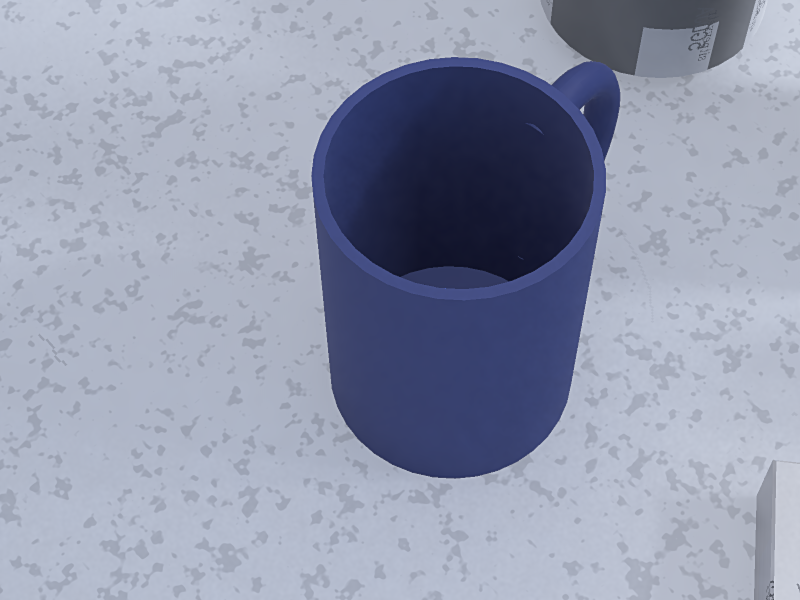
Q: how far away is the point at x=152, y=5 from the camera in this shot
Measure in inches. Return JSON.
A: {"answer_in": 21.8}
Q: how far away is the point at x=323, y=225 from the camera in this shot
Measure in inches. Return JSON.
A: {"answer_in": 15.3}
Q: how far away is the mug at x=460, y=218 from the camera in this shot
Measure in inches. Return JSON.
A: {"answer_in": 18.6}
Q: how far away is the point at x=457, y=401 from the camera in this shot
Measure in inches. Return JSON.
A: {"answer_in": 16.6}
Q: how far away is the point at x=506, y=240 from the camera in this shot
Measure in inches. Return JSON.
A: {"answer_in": 18.7}
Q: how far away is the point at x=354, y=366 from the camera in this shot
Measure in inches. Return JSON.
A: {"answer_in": 16.9}
